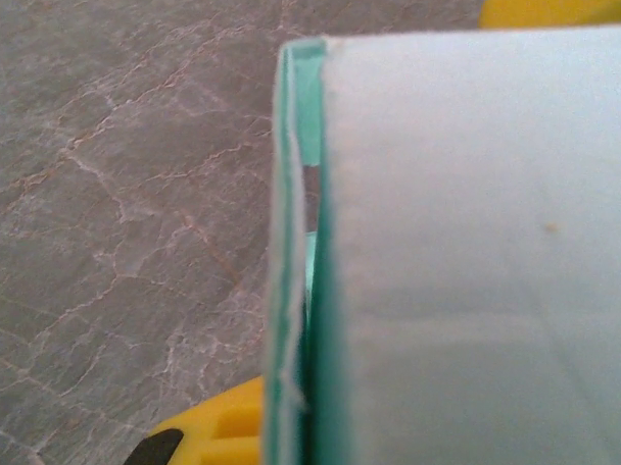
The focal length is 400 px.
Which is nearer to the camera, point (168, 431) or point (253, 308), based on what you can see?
point (168, 431)

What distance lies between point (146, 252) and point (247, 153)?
0.065 metres

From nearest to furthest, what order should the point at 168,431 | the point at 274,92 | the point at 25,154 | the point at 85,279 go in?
the point at 168,431 → the point at 85,279 → the point at 25,154 → the point at 274,92

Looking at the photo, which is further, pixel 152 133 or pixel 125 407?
pixel 152 133

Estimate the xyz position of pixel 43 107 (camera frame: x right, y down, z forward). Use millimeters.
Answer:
(-118, -55, 175)

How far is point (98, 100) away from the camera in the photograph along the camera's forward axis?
0.183 metres

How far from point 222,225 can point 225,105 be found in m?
0.070

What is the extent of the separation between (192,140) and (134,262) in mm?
65

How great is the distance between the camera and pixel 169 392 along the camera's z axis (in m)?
0.129

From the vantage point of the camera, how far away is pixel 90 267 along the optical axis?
144 mm

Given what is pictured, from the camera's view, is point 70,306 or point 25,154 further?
point 25,154

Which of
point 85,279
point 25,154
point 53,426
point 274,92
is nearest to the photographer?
point 53,426

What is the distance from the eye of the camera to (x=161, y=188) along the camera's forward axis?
0.167 meters

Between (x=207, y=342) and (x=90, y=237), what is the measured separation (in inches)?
2.37

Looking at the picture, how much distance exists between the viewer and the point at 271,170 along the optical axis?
7.25 inches

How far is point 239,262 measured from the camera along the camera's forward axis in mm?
157

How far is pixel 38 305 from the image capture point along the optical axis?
13.4cm

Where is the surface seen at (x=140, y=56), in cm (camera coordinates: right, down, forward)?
(-8.7, -9.1, 20.4)

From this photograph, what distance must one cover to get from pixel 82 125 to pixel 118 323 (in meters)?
0.094

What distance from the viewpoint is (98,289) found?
0.461 feet

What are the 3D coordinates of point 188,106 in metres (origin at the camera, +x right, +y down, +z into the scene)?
(-0.059, -0.061, 0.194)

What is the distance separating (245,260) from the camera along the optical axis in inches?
6.23

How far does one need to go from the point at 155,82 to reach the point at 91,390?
0.144 metres
